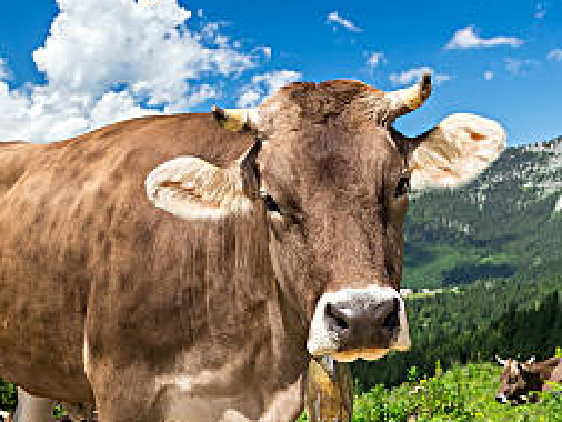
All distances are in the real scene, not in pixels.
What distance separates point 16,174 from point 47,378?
1832mm

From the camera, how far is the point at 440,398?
36.6 ft

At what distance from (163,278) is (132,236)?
35 cm

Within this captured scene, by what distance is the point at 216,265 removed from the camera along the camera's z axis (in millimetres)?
4228

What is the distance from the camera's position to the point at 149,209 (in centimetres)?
446

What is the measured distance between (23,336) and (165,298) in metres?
1.53

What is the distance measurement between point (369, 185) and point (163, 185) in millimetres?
1124

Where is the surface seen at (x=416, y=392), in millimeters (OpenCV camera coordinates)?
(2308, 3086, 11769)

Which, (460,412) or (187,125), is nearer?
(187,125)

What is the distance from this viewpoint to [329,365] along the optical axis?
4067 millimetres

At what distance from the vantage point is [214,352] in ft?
13.8

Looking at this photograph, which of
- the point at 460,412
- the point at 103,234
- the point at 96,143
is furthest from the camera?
the point at 460,412

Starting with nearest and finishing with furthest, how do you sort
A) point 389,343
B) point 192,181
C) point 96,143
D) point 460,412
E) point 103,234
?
point 389,343, point 192,181, point 103,234, point 96,143, point 460,412

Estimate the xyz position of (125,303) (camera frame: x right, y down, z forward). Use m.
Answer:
(-0.92, 0.56, 4.31)

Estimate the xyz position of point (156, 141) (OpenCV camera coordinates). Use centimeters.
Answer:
(-83, -46, 496)

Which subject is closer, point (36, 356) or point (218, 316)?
point (218, 316)

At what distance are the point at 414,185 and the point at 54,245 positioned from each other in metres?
2.55

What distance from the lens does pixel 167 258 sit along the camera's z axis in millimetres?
4298

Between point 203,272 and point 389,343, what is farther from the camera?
point 203,272

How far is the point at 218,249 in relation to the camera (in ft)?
13.9

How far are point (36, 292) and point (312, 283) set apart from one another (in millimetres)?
2508

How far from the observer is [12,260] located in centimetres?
530

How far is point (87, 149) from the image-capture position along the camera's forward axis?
18.1ft
